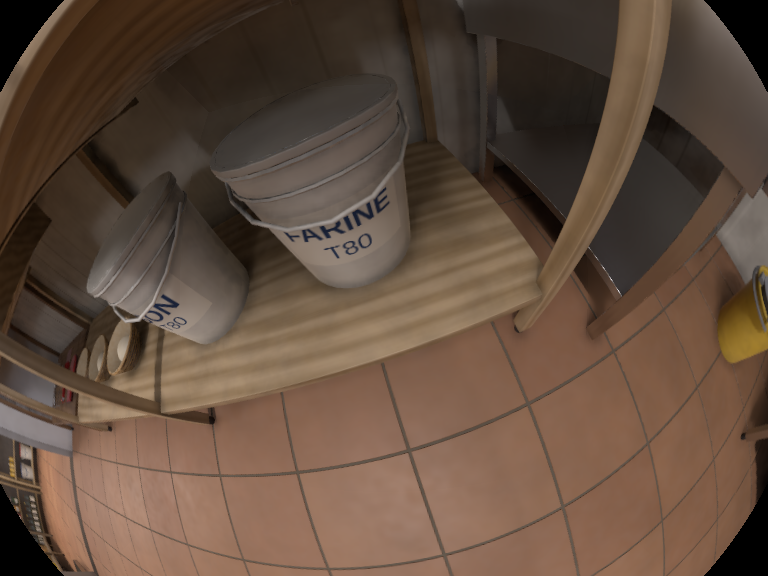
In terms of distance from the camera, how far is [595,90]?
1.981 ft

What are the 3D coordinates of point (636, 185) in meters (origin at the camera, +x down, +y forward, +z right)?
(-0.336, 0.513, 0.827)

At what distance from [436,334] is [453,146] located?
702 mm

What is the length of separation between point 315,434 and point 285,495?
209 mm

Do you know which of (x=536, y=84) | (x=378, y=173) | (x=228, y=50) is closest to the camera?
(x=378, y=173)

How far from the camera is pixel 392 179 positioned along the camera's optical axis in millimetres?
340

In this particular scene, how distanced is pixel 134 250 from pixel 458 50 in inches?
34.99

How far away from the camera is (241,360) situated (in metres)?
0.47

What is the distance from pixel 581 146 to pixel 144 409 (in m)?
1.55

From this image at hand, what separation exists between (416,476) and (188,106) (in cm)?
108.7

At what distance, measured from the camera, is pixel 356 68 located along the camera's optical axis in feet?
1.67

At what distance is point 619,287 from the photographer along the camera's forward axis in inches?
15.76

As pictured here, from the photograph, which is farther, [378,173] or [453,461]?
[453,461]

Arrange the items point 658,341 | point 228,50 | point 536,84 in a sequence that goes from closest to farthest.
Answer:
point 228,50 < point 658,341 < point 536,84

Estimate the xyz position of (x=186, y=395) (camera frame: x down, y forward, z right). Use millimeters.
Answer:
(256, 455, -470)

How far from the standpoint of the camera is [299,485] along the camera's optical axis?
0.51 metres

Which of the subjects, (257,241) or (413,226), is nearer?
(413,226)

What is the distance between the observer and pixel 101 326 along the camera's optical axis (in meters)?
0.72

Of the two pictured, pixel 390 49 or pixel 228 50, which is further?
pixel 390 49

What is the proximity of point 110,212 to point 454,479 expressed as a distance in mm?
1326

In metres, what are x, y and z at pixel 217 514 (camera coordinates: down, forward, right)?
(0.711, 0.468, -0.523)

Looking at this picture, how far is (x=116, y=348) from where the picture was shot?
541 mm

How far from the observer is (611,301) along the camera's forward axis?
556 millimetres
